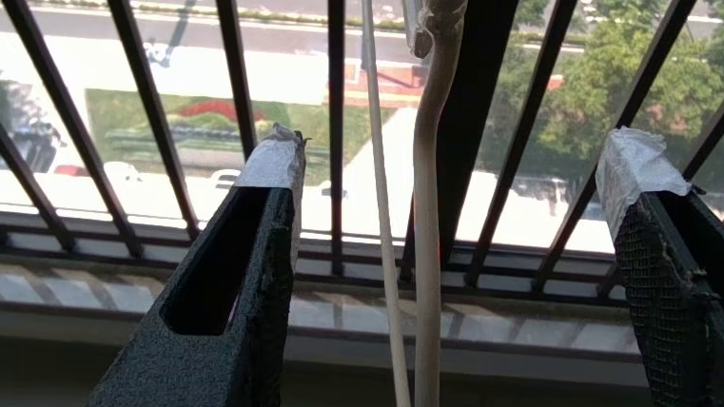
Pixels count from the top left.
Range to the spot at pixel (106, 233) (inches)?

47.0 in.

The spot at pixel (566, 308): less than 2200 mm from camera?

Yes.

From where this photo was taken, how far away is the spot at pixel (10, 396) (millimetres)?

1429 mm.

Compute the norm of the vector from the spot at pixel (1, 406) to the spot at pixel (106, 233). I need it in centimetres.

54.5 cm.

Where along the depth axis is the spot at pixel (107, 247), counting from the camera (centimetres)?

120.7 cm.

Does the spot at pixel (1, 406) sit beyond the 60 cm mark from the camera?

Yes.

